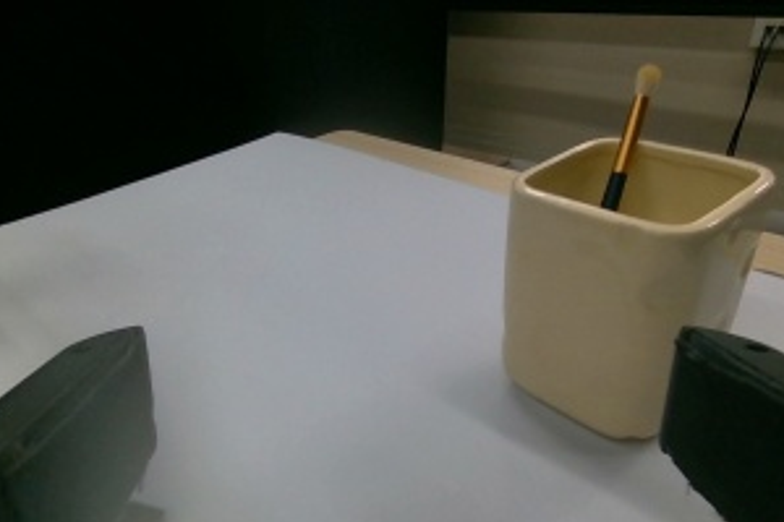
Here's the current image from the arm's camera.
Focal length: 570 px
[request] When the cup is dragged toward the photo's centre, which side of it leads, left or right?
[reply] left
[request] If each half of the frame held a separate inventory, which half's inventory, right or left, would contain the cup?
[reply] right
